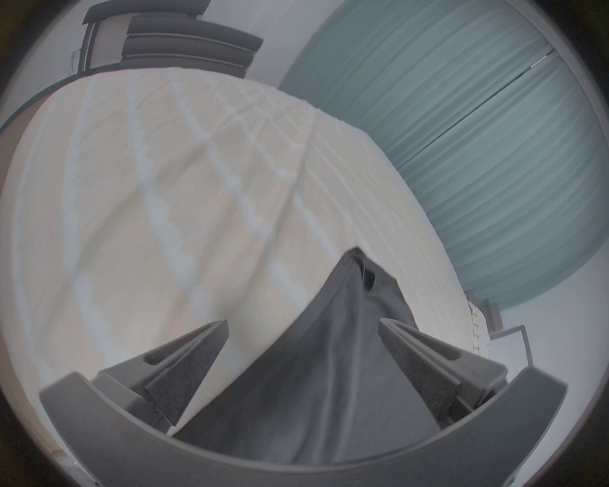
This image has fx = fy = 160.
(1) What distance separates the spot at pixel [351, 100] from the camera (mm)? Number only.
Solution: 1111
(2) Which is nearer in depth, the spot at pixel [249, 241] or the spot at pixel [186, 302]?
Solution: spot at pixel [186, 302]
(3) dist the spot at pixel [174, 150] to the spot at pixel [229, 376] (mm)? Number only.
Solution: 206
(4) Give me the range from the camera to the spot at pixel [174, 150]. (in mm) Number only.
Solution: 126
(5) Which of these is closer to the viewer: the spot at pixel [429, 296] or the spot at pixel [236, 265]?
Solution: spot at pixel [236, 265]
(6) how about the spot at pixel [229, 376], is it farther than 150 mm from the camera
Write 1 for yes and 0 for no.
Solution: 0
